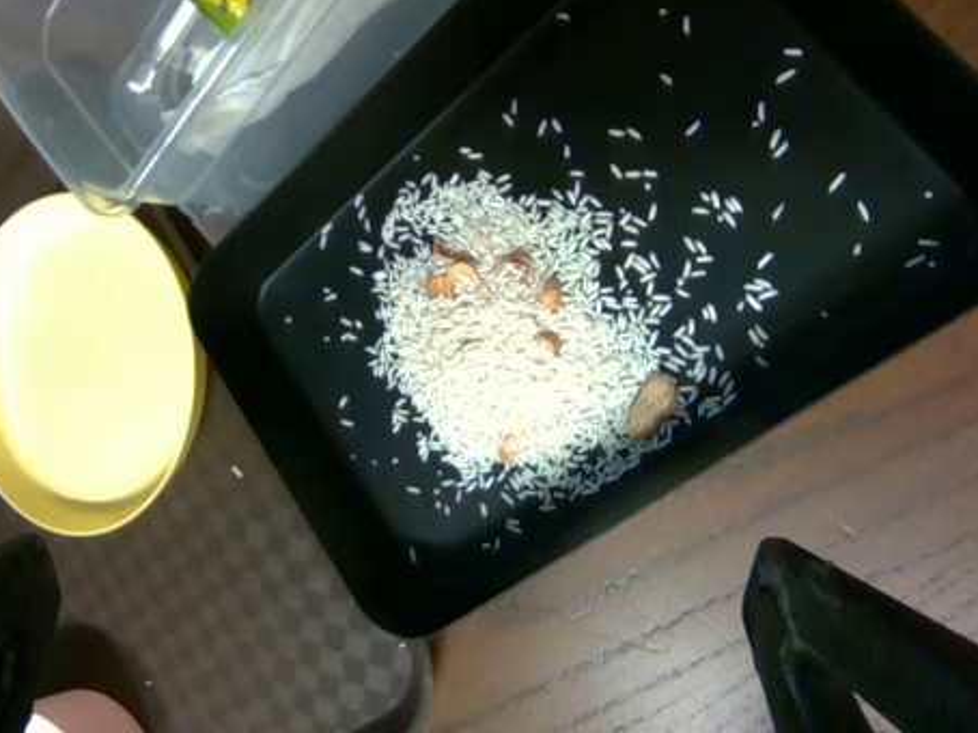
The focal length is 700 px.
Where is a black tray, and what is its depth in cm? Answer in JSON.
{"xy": [559, 39], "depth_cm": 28.4}
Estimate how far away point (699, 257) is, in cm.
26.2
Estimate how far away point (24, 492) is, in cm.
40.8
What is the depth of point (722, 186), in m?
0.259
